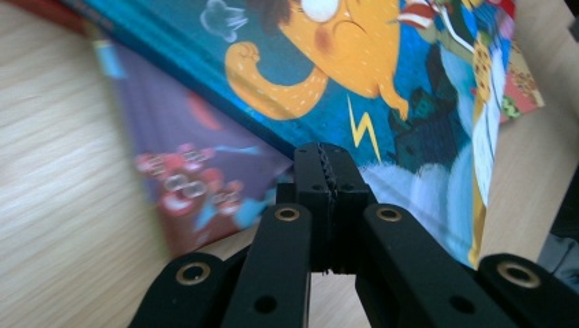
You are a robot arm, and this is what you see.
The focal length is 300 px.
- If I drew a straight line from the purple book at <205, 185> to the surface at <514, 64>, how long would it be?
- About 23.8 cm
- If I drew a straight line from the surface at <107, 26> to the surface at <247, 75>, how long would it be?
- About 5.1 cm
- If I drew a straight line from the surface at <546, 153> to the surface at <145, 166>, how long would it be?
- About 29.5 cm
